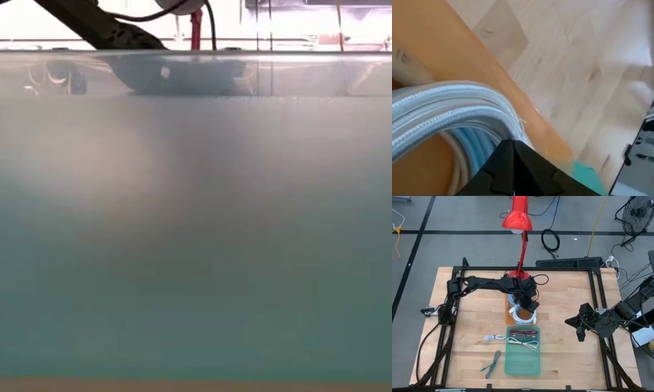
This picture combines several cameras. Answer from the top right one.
Can you tell how far the pale coil at (403, 120) is from the camera? No need to be exact.
Answer: 7cm.
Checking: how far is pixel (605, 141) from my camera right now? No need to be exact.
Answer: 37cm.
Compute the depth of pixel (557, 181) in camera coordinates. No need to be exact.
Answer: 7cm.
How far from the camera would you say pixel (570, 18) is? No need to be exact.
Answer: 22cm.
What is the depth value of pixel (492, 94)? No need to be exact.
Answer: 10cm.
